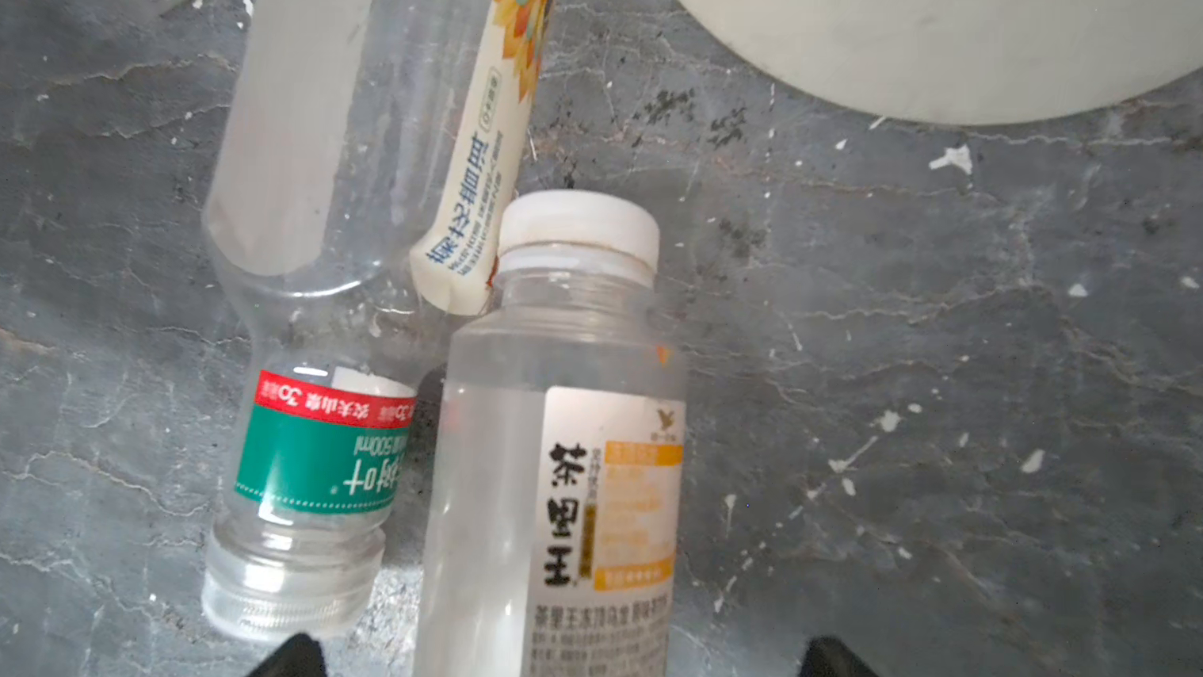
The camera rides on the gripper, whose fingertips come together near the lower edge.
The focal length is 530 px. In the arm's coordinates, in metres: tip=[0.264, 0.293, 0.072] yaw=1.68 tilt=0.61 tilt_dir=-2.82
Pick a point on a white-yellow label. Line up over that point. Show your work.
White-yellow label: at (553, 538)
Spot straight below the gripper: (561, 650)
Error right in the picture ≈ -0.001 m
Error up in the picture ≈ 0.018 m
Picture right, in the arm's axes = (cos(yaw), sin(yaw)) = (cos(1.68), sin(1.68)) = (-0.109, 0.994)
Picture up, in the arm's axes = (-sin(yaw), cos(yaw)) = (-0.994, -0.109)
Move = error right * picture right + error up * picture up = -0.001 * (-0.109, 0.994) + 0.018 * (-0.994, -0.109) = (-0.018, -0.003) m
Target = tip + move = (0.264, 0.293) + (-0.018, -0.003) = (0.246, 0.290) m
Length of the move = sqrt((-0.018)^2 + (-0.003)^2) = 0.018 m
Lined up to begin with (within 0.02 m)? 0.018 < 0.02, so yes
